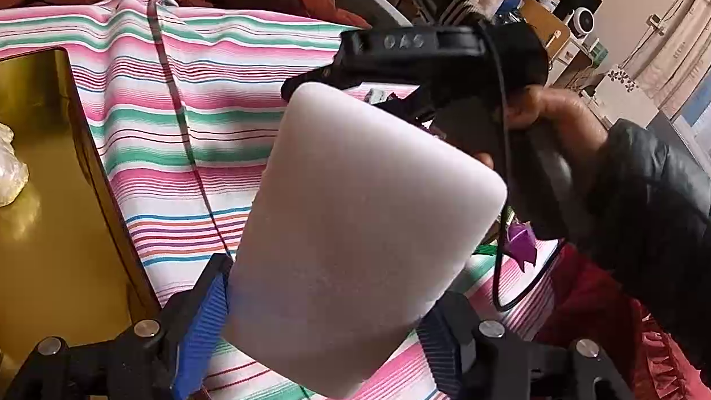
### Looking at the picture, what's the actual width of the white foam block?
I'd put it at 5.7 cm.

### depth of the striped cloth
Approximately 31.2 cm.

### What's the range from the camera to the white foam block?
I'd say 8.6 cm.

